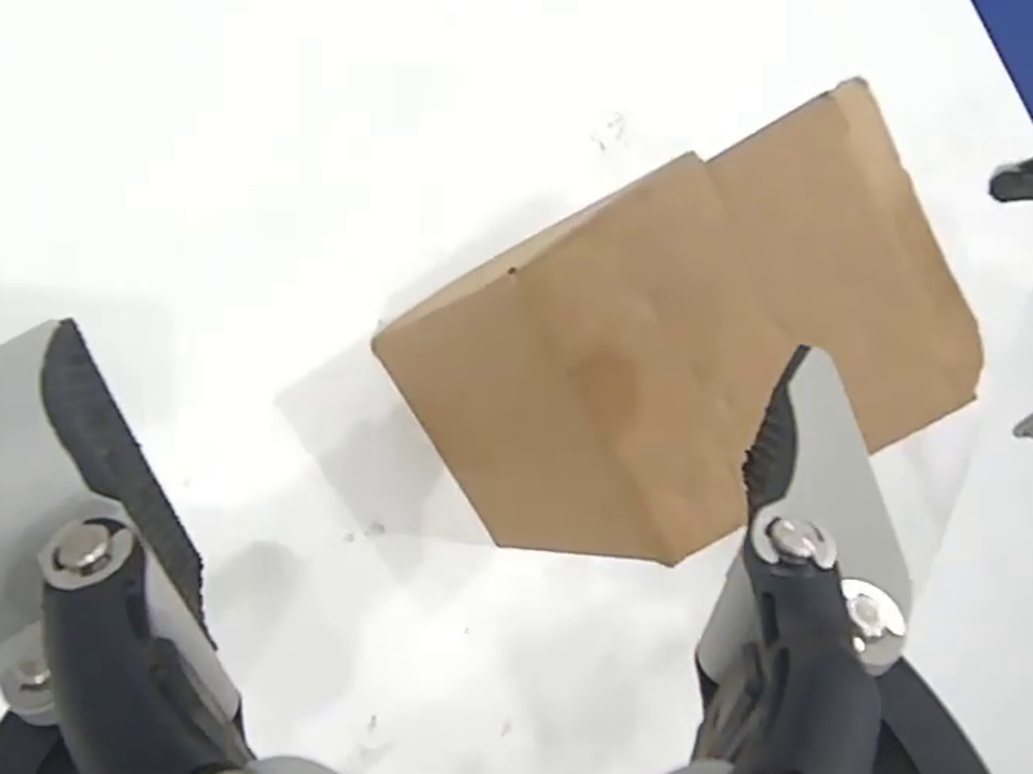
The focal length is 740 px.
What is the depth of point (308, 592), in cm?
20.6
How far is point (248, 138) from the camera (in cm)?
22.0
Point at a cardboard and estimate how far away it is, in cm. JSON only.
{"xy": [596, 373], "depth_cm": 16.6}
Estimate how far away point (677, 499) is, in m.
0.171
